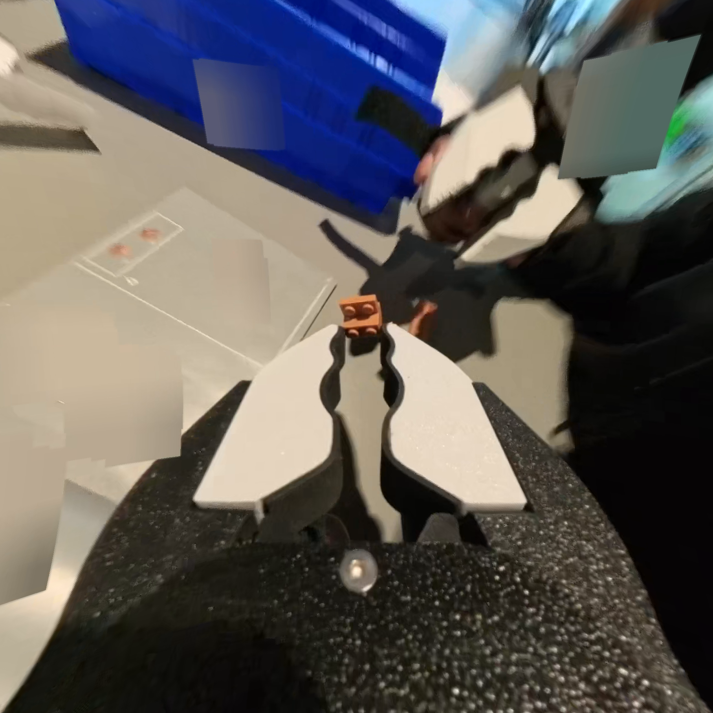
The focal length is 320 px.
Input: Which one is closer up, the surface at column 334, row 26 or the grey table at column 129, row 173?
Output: The closer one is the grey table at column 129, row 173.
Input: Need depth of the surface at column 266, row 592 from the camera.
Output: Estimated at 4.7 centimetres.
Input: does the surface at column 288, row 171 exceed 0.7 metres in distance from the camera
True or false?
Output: false
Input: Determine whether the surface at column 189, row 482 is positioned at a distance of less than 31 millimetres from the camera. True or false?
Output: false
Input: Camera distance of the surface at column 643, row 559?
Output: Around 19.4 centimetres.
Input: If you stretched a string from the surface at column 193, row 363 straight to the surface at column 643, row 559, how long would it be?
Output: It's about 29.3 centimetres.
